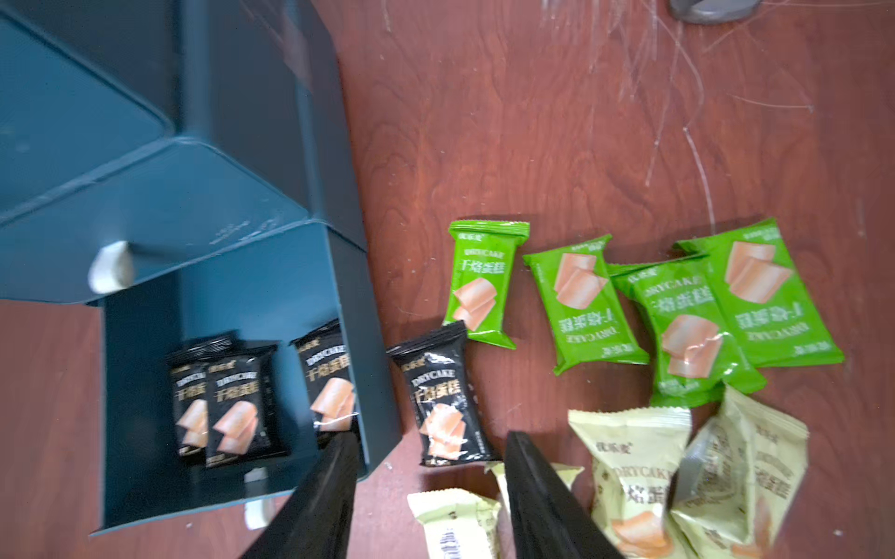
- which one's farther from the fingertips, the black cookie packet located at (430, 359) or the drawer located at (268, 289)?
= drawer
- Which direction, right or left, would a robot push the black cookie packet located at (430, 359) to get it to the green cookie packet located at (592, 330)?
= right
